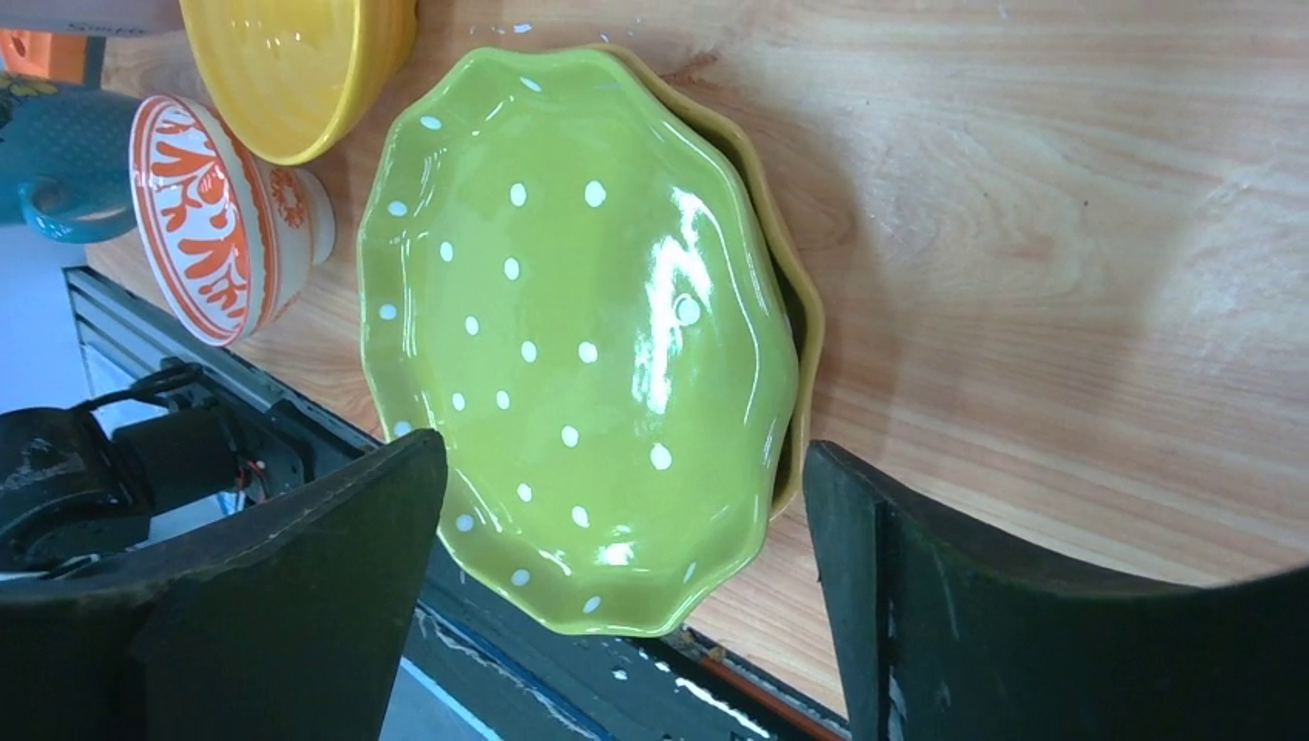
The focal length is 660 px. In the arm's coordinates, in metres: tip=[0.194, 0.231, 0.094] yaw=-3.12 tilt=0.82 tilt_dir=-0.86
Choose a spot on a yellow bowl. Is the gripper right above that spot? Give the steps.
Yellow bowl: pixel (297, 57)
Where the gripper would land: (730, 388)
Error right in the picture ~ -0.203 m
Error up in the picture ~ 0.108 m
Picture right, in the arm's axes = (cos(yaw), sin(yaw)) = (cos(-3.12), sin(-3.12)) = (-1.000, -0.022)
Picture up, in the arm's axes = (-sin(yaw), cos(yaw)) = (0.022, -1.000)
Move = error right * picture right + error up * picture up = -0.203 * (-1.000, -0.022) + 0.108 * (0.022, -1.000) = (0.205, -0.104) m
New position = tip + move = (0.194, 0.231) + (0.205, -0.104) = (0.399, 0.127) m
Distance to move = sqrt(0.205**2 + (-0.104)**2) = 0.230 m
Lined up (within 0.02 m)? 0.230 >= 0.02, so no
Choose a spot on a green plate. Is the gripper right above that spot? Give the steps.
Green plate: pixel (579, 338)
Where the gripper would land: (730, 388)
Error right in the picture ~ -0.059 m
Error up in the picture ~ 0.006 m
Picture right, in the arm's axes = (cos(yaw), sin(yaw)) = (cos(-3.12), sin(-3.12)) = (-1.000, -0.022)
Picture up, in the arm's axes = (-sin(yaw), cos(yaw)) = (0.022, -1.000)
Move = error right * picture right + error up * picture up = -0.059 * (-1.000, -0.022) + 0.006 * (0.022, -1.000) = (0.059, -0.005) m
New position = tip + move = (0.194, 0.231) + (0.059, -0.005) = (0.253, 0.226) m
Distance to move = sqrt(0.059**2 + (-0.005)**2) = 0.059 m
Lined up (within 0.02 m)? 0.059 >= 0.02, so no
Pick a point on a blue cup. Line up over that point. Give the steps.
Blue cup: pixel (65, 122)
Where the gripper would land: (730, 388)
Error right in the picture ~ -0.386 m
Error up in the picture ~ 0.092 m
Picture right, in the arm's axes = (cos(yaw), sin(yaw)) = (cos(-3.12), sin(-3.12)) = (-1.000, -0.022)
Picture up, in the arm's axes = (-sin(yaw), cos(yaw)) = (0.022, -1.000)
Move = error right * picture right + error up * picture up = -0.386 * (-1.000, -0.022) + 0.092 * (0.022, -1.000) = (0.388, -0.084) m
New position = tip + move = (0.194, 0.231) + (0.388, -0.084) = (0.582, 0.147) m
Distance to move = sqrt(0.388**2 + (-0.084)**2) = 0.397 m
Lined up to begin with (within 0.02 m)? 0.397 >= 0.02, so no
